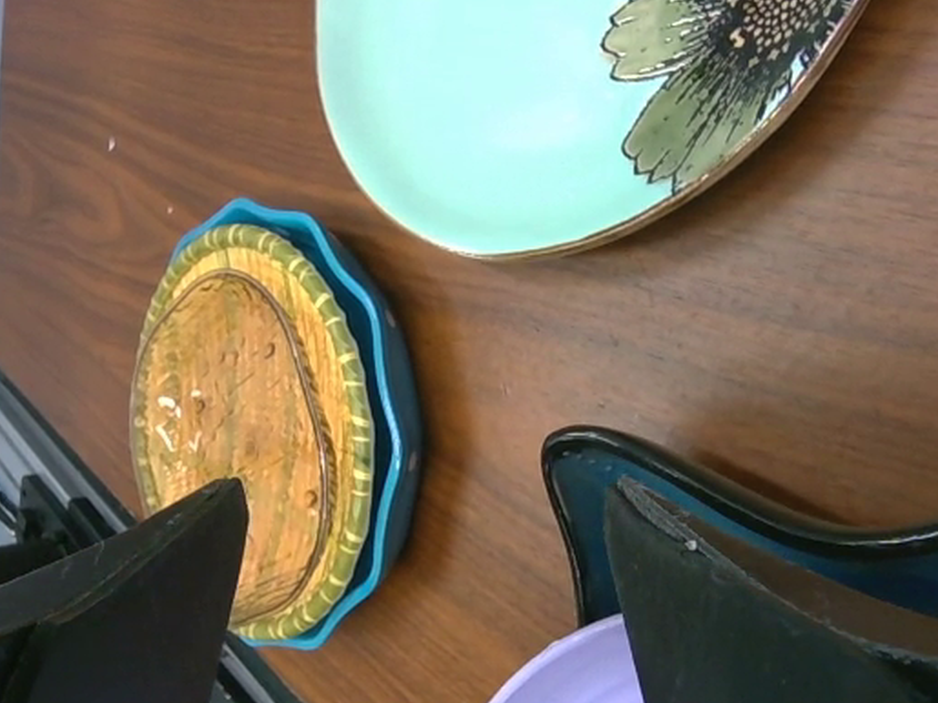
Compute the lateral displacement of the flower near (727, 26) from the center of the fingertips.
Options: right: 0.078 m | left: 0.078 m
right: 0.078 m
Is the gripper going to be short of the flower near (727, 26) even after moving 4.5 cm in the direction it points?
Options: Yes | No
Yes
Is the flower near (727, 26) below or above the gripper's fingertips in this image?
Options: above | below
above
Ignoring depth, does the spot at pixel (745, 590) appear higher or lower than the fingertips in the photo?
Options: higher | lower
lower
